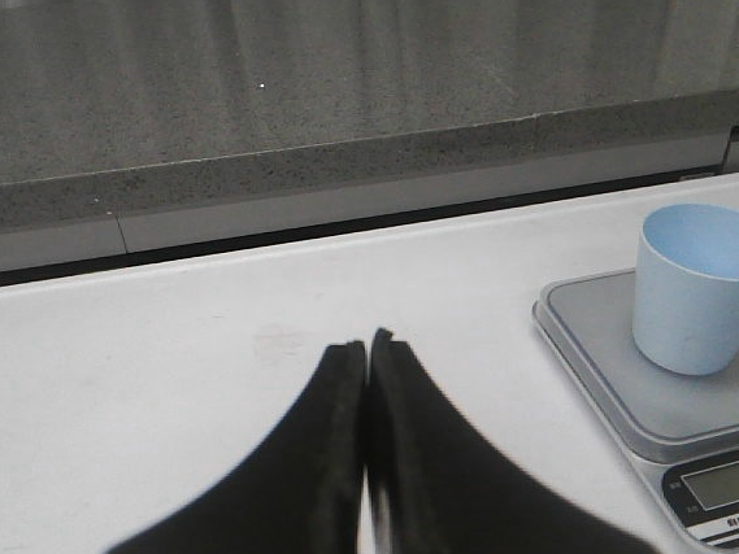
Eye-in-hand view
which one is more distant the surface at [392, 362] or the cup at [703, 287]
cup at [703, 287]

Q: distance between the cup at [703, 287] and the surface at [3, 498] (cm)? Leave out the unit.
41.3

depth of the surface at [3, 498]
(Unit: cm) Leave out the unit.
38.5

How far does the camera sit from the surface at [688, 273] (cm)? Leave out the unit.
34.0

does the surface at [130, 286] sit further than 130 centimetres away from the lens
no

